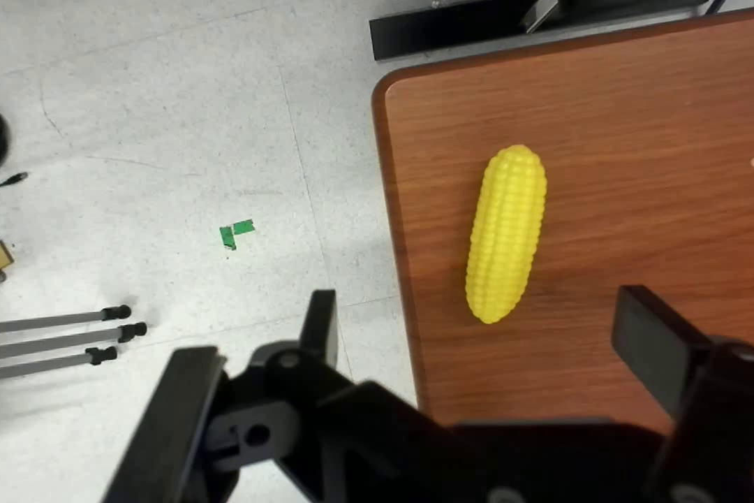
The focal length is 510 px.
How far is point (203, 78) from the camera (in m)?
1.013
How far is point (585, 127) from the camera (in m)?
0.269
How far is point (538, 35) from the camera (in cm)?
97.3
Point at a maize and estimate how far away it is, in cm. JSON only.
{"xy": [514, 180], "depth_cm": 24.2}
